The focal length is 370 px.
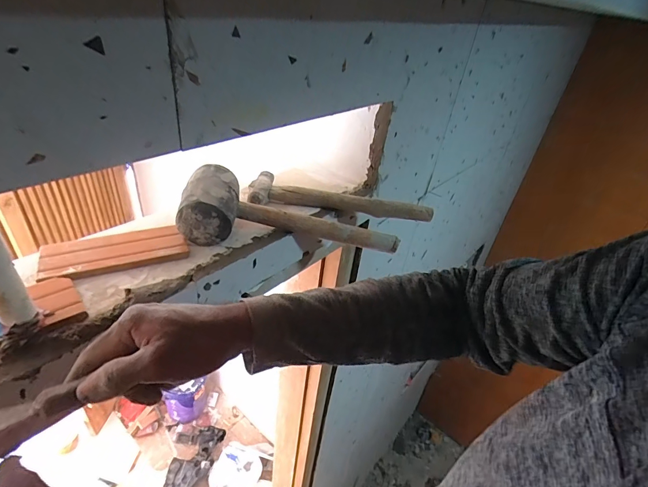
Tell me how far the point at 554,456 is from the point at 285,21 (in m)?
0.395

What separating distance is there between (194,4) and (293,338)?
271 millimetres

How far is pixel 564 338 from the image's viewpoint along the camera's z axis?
275mm

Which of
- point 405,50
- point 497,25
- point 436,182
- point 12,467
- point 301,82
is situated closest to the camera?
point 12,467

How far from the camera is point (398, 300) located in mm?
347

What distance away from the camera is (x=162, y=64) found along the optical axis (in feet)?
0.889

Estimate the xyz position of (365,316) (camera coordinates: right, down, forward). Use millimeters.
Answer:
(38, 67, 335)

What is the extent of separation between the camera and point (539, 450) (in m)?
0.242

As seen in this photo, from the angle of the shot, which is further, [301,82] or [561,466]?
[301,82]

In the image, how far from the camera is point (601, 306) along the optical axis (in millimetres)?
251

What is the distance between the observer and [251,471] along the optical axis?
7.889 feet

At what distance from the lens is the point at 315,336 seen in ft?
1.057

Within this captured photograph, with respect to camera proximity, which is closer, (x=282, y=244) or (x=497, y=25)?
(x=282, y=244)

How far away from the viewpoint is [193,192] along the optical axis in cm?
43.0

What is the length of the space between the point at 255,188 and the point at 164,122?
247 mm

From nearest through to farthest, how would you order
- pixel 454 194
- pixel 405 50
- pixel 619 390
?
pixel 619 390 → pixel 405 50 → pixel 454 194

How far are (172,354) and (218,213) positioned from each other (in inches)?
7.60

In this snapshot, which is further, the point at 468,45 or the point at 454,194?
the point at 454,194

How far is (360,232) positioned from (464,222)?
1000mm

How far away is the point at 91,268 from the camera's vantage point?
39.0 cm

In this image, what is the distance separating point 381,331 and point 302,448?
103.1cm

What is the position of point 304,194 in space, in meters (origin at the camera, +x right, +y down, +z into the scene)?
(-0.029, -0.073, 0.551)

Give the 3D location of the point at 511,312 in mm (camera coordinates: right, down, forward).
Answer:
(158, 58, 308)
